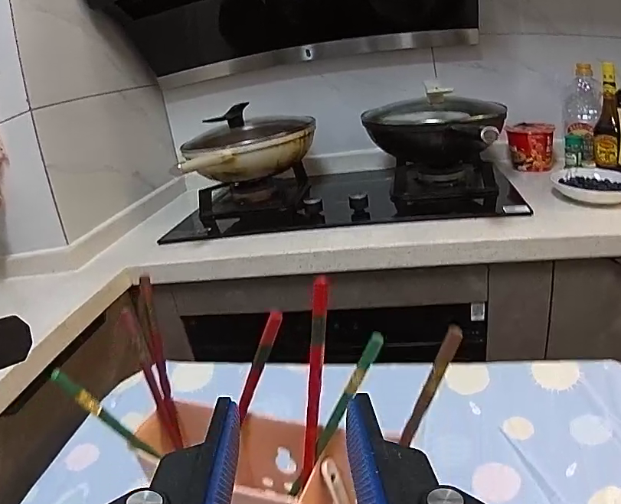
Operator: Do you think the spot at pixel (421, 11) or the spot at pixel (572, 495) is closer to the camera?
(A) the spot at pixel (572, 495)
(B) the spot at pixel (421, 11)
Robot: (A)
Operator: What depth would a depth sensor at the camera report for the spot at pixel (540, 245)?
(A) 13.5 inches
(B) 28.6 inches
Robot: (B)
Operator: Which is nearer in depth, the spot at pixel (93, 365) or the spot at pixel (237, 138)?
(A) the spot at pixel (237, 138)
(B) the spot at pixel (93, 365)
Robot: (B)
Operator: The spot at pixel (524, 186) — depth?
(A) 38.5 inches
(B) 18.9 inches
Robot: (A)
